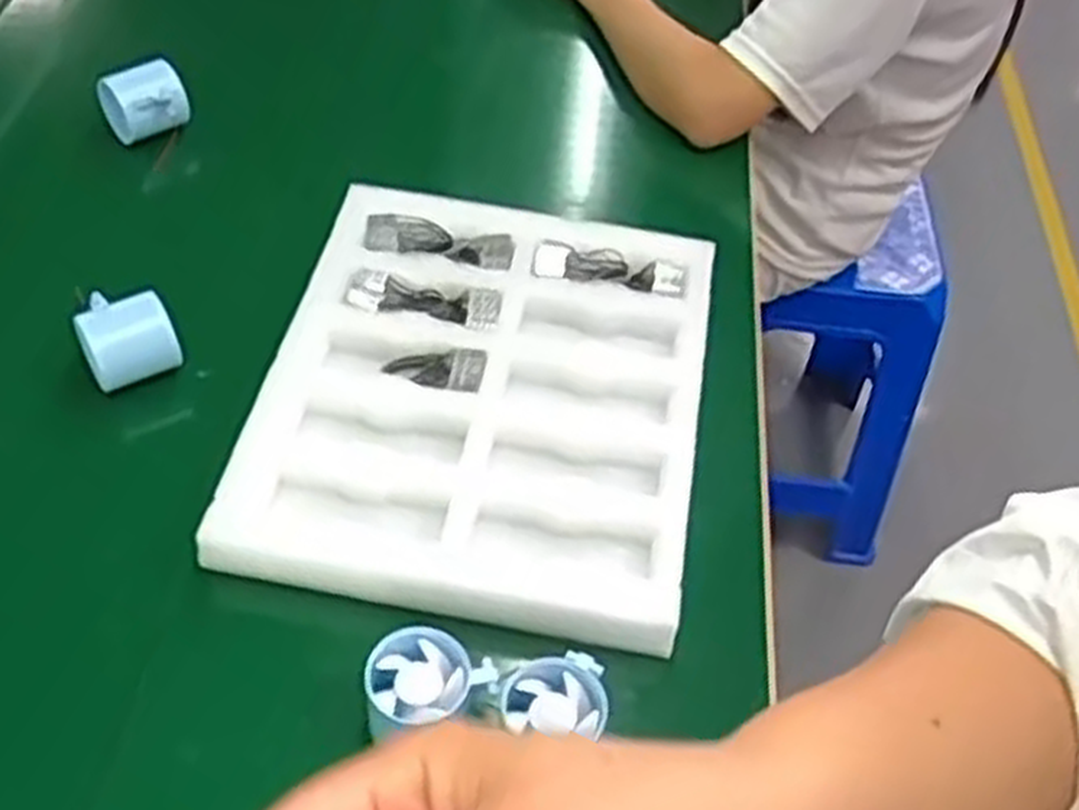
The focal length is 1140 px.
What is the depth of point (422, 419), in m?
0.73
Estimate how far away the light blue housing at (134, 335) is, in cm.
77.1
